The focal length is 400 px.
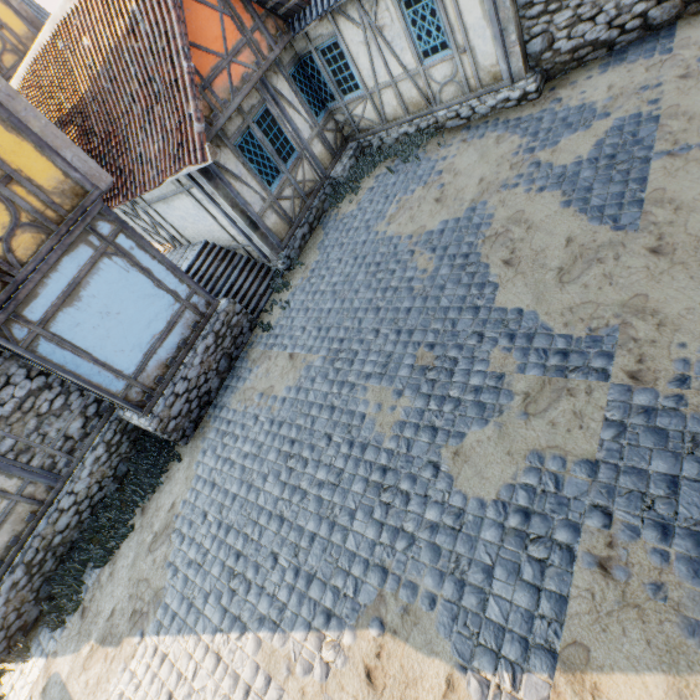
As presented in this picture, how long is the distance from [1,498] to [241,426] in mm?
4826

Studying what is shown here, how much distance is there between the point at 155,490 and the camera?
27.4 feet

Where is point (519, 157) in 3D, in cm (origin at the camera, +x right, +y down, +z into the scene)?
(342, -387, 818)

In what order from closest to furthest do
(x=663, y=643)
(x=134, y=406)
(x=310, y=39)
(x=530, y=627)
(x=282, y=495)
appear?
1. (x=663, y=643)
2. (x=530, y=627)
3. (x=282, y=495)
4. (x=134, y=406)
5. (x=310, y=39)

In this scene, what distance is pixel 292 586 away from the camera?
18.0ft

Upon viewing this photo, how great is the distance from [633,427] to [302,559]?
4622 millimetres

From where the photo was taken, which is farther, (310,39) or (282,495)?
(310,39)

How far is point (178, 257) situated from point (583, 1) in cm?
1083

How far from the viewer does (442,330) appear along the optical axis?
21.9ft

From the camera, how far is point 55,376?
8.33 meters

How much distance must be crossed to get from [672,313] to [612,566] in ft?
10.3

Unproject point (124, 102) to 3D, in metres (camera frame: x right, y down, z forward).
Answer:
(-4.84, -5.29, 8.85)

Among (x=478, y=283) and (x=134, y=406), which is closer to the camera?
(x=478, y=283)

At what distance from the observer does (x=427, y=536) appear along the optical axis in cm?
490

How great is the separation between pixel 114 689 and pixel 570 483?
7519 mm

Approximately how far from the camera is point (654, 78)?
291 inches

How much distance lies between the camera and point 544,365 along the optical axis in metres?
5.38

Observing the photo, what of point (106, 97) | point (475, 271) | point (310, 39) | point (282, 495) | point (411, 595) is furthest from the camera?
point (310, 39)

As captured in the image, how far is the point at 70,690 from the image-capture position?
6.54 meters

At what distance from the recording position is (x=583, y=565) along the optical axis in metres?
3.93

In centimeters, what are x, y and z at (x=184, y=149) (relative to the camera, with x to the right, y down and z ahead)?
(-317, -382, 784)

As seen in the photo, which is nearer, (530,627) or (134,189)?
(530,627)

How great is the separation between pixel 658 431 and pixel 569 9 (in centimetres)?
851
